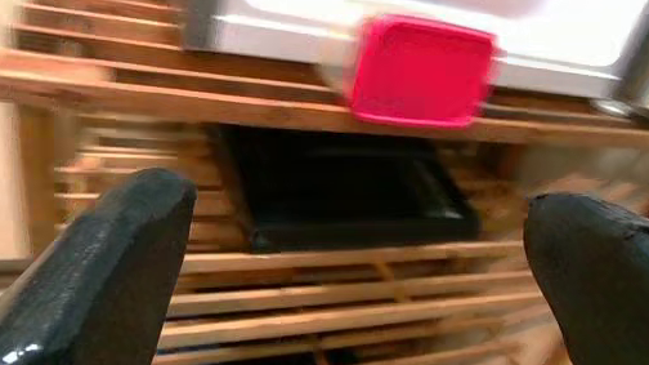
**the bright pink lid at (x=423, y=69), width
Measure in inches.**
The bright pink lid at (x=423, y=69): about 2.4 in.

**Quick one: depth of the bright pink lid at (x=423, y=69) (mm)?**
The camera is 296 mm from the bright pink lid at (x=423, y=69).

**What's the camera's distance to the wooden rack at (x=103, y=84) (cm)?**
That's 25.7 cm.

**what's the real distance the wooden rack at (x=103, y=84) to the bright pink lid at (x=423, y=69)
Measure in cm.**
About 17.2 cm apart.

